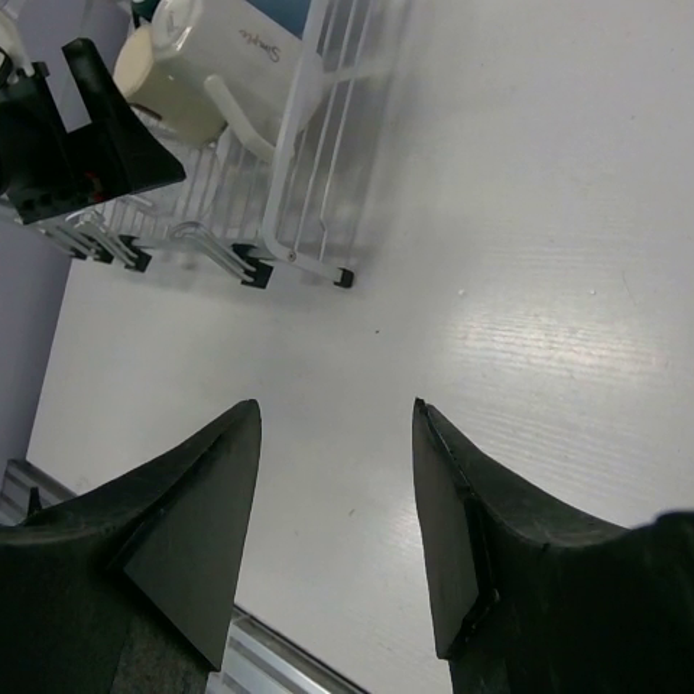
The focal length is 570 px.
### Suppose you drive the end effector forward by 0.2m. Would you still come up short of the rack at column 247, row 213? True or false?
True

### Operator check: the white mug at column 221, row 49 left or right of TCP?
Left

### Need the left-right offset of the rack wrt the fingertips. Answer in m. Round it.
0.10m to the left

